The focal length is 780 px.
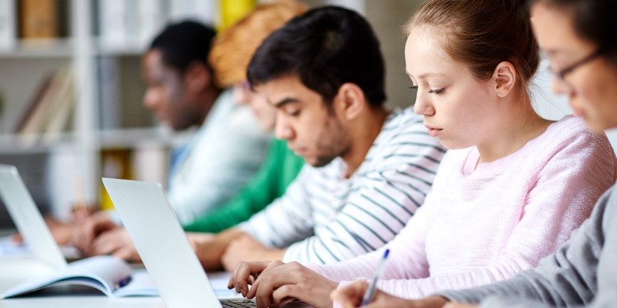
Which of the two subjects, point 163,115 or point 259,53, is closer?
point 259,53

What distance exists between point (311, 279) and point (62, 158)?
97.3 inches

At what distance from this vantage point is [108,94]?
332 cm

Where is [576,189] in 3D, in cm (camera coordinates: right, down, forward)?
(34, 5, 100)

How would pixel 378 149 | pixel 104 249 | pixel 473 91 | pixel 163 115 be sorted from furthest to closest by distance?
1. pixel 163 115
2. pixel 104 249
3. pixel 378 149
4. pixel 473 91

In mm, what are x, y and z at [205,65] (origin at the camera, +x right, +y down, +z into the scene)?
(-390, -336, 2955)

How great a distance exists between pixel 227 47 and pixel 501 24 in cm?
140

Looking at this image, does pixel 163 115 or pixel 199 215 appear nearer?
pixel 199 215

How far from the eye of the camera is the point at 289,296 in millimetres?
1047

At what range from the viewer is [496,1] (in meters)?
1.11

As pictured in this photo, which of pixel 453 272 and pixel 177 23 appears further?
pixel 177 23

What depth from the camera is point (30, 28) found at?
322 cm

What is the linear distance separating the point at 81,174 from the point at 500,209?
2.56 meters

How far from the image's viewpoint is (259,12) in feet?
7.49

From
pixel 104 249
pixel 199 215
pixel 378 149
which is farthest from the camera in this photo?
pixel 199 215

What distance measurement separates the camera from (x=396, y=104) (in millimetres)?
2932

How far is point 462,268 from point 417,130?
0.37 meters

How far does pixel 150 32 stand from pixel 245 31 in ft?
3.53

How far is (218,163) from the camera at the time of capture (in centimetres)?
258

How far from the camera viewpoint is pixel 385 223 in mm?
1351

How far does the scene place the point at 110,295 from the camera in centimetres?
126

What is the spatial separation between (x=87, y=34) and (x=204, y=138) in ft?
2.98

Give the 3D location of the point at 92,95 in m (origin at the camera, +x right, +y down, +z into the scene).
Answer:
(-0.92, -0.25, 3.30)
